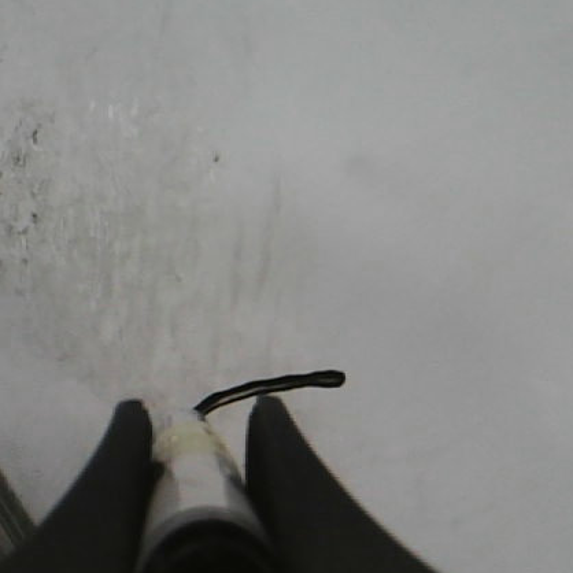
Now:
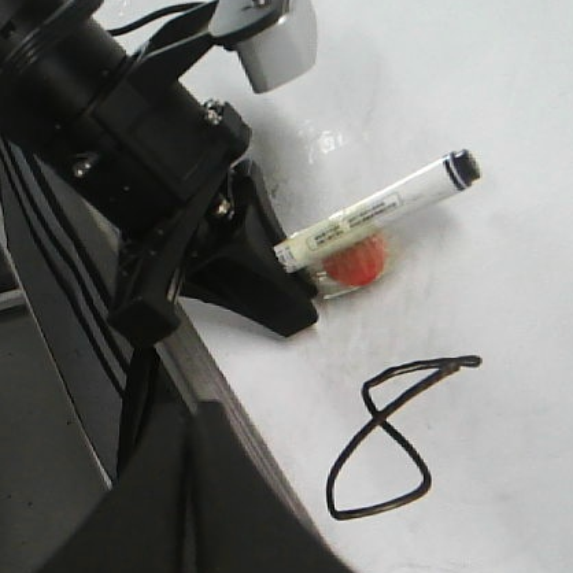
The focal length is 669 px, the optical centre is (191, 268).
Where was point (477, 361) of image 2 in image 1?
[339, 378]
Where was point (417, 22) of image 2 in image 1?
out of view
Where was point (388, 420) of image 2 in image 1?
hidden
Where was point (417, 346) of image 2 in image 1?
[250, 359]
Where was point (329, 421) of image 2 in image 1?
hidden
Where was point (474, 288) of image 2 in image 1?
[328, 270]
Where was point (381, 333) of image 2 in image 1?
[199, 342]
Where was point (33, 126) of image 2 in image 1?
moved
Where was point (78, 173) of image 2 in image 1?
moved
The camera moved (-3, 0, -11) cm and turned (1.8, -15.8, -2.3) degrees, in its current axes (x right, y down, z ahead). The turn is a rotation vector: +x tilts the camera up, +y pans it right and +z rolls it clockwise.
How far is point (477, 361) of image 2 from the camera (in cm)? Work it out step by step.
In image 1: (339, 378)
Lens distortion: small
With the camera's turn undone = (339, 378) rotated by (-1.8, 15.8, 2.3) degrees = (547, 423)
Shift in x = 547 - 477 = 70 px
Pixels from centre = 547 - 191 = 356 px
Depth = (focal length · move right - pixels from centre · move ahead) / shift = (669 · (-3) - 356 · (-11)) / 70 = (-2007 - (-3916)) / 70 = 1909 / 70 = 27.3 cm
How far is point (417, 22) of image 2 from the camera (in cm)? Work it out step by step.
In image 1: out of view, so can't triangulate
Depth by eye ≈ 32.6 cm
